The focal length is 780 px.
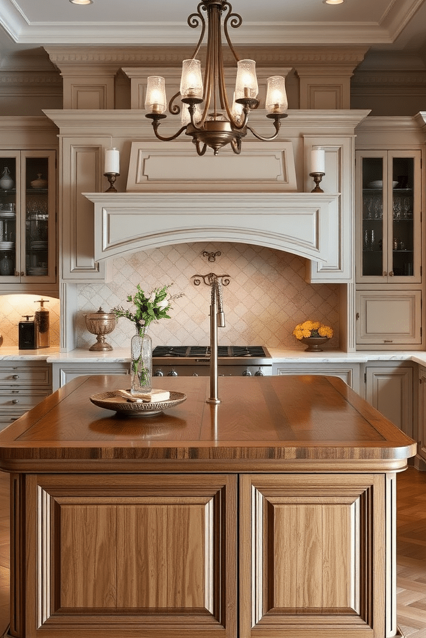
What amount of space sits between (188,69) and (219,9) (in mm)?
379

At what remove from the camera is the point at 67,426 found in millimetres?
2876

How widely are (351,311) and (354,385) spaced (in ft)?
1.88

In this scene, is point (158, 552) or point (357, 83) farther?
point (357, 83)

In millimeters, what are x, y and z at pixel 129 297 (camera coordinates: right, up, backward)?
(-360, 93, -3394)

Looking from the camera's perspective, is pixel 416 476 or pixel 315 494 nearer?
pixel 315 494

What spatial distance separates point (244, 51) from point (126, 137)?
3.53 ft

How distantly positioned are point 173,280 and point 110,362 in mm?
981

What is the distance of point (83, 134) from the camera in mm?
5709

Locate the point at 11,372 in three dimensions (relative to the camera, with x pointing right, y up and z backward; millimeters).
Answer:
(-1476, -394, -5755)

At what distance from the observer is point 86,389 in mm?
3699

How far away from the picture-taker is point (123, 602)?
8.95 feet

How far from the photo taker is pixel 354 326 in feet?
19.3

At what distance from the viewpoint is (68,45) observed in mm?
5601

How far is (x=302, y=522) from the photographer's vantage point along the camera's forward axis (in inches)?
106

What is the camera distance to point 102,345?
589cm

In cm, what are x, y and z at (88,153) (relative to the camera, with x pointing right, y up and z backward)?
(-92, 122, -574)

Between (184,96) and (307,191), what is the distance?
2.85 m

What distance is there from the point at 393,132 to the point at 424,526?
9.63ft

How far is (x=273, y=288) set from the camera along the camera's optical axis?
6175 mm

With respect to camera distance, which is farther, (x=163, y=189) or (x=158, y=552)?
(x=163, y=189)
